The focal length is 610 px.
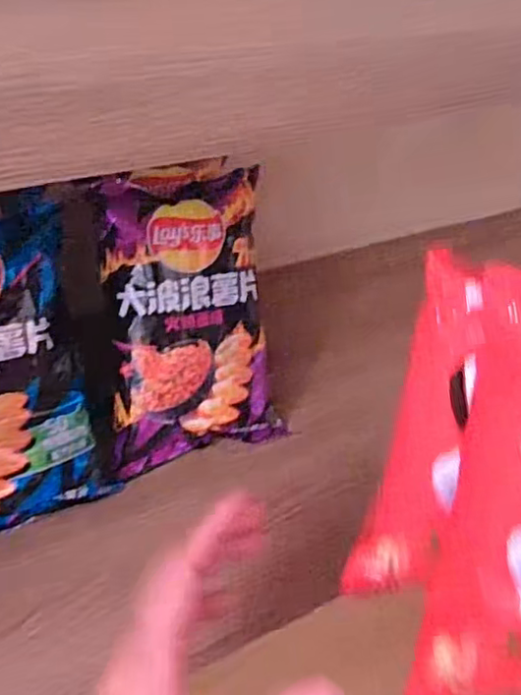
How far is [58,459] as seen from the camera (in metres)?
0.405

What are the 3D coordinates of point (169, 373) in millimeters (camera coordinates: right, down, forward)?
(-61, 13, 425)

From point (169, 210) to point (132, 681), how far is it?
267 mm

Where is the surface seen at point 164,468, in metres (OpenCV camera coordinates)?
(-0.068, 0.081, 0.463)

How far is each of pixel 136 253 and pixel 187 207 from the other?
48mm

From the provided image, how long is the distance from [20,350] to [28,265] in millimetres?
53

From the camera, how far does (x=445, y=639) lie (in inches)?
11.21

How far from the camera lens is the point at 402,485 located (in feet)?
1.080

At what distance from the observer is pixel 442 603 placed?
0.957 ft

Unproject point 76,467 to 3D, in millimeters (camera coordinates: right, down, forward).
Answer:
(-117, 71, 414)

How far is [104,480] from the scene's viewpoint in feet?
1.447

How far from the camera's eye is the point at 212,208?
16.80 inches

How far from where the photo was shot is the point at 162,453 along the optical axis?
1.507ft

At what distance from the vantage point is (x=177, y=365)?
426 millimetres

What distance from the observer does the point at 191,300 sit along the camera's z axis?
421mm

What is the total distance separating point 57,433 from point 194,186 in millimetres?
187

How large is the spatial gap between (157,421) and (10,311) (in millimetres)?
121
